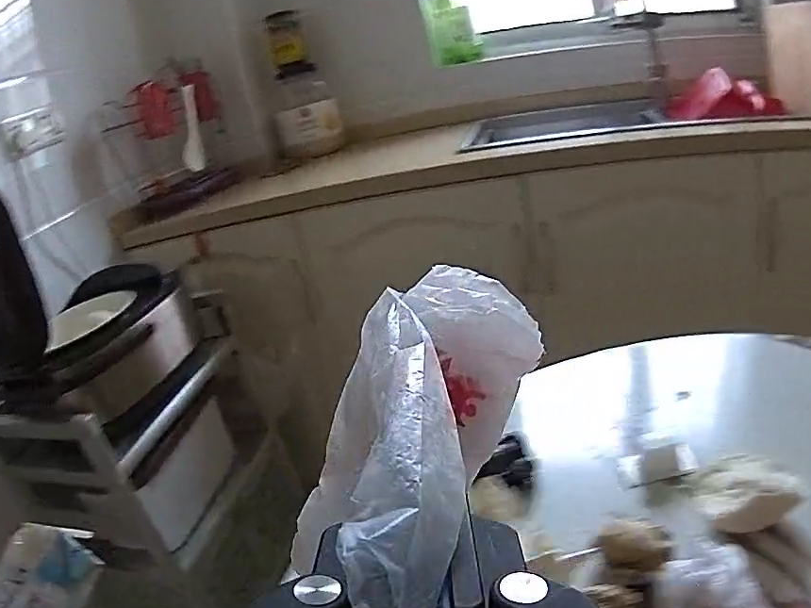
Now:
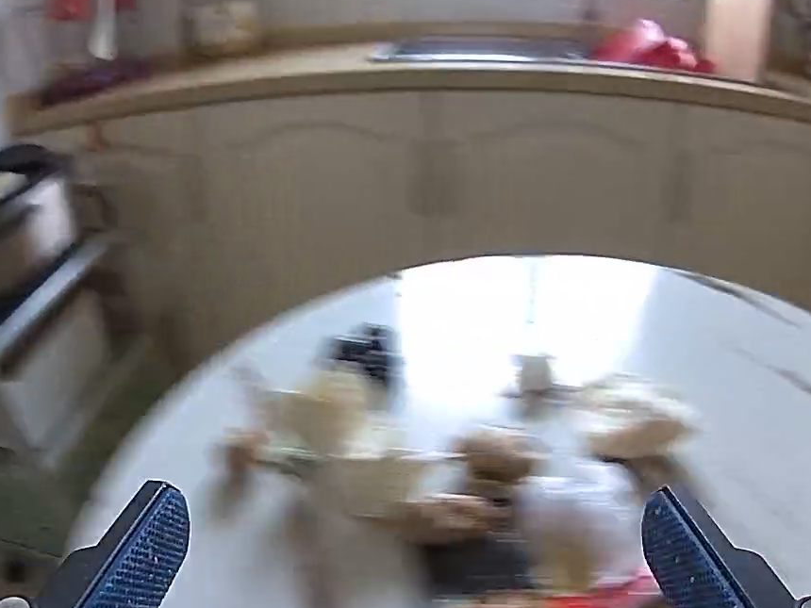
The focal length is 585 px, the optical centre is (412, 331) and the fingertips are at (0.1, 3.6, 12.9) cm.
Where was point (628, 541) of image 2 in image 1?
out of view
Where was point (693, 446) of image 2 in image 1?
[804, 512]
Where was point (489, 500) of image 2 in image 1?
[626, 587]
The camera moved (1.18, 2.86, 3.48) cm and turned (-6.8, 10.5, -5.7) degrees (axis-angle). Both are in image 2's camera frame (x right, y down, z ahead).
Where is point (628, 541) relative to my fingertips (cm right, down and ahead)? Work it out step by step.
Same point in image 1: out of view, so can't triangulate
Estimated depth ≈ 24.1 cm
Right of the camera ≈ 9.9 cm
Down from the camera ≈ 9.6 cm
From the fingertips = (right, down, depth) - fingertips = (9.9, 9.6, 24.1) - (0.1, 3.6, 12.9) = (9.8, 6.0, 11.2) cm
If I closed now, would that point be between the fingertips? no
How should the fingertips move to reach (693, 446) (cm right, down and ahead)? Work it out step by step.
Same point in image 1: (804, 512)
Lens distortion: too large to triangulate
Estimated depth ≈ 29.4 cm
Right of the camera ≈ 15.7 cm
Down from the camera ≈ 6.4 cm
From the fingertips = (right, down, depth) - fingertips = (15.7, 6.4, 29.4) - (0.1, 3.6, 12.9) = (15.6, 2.8, 16.5) cm
If I closed now, would that point be between the fingertips? no
